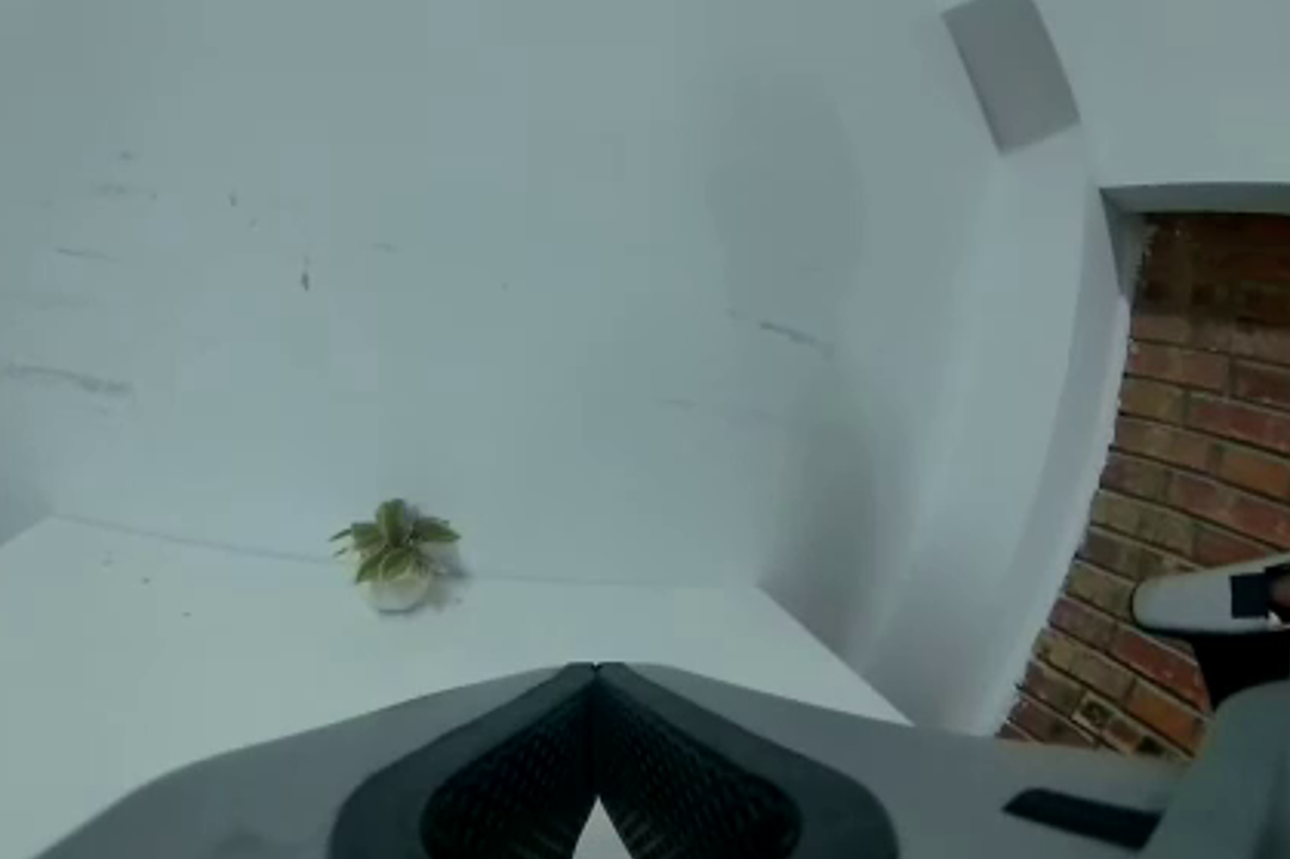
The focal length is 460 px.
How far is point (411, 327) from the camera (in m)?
0.36
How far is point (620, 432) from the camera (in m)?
0.44
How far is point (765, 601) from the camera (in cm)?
50.1
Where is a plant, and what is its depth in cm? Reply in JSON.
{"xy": [395, 546], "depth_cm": 33.7}
